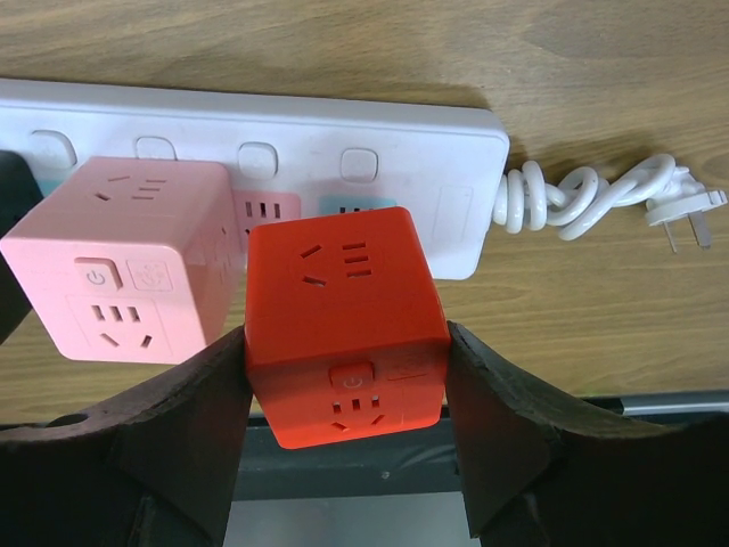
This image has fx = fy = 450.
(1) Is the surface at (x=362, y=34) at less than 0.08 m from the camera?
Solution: no
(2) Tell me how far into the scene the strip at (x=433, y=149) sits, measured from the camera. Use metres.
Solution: 0.186 m from the camera.
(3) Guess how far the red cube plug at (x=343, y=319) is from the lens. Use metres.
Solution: 0.130 m from the camera.
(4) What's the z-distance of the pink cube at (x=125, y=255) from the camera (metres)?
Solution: Depth: 0.145 m.
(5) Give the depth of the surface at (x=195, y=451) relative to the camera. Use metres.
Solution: Estimated at 0.097 m.
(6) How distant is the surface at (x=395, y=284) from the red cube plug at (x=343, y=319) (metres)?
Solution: The distance is about 0.020 m.
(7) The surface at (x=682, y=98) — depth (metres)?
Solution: About 0.201 m from the camera.
